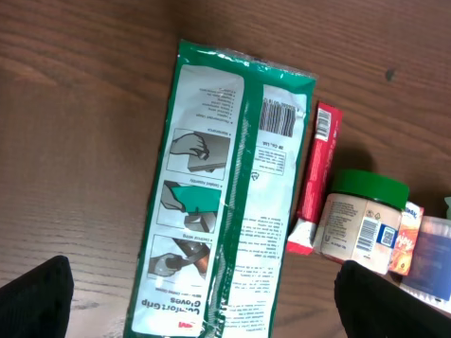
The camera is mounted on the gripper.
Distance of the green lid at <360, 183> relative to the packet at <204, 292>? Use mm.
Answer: 170 mm
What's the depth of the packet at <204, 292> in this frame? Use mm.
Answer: 270 mm
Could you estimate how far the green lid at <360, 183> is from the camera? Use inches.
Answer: 10.8 in
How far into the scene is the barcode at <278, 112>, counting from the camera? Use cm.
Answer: 29.4 cm
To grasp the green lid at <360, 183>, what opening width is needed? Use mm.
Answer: 23 mm
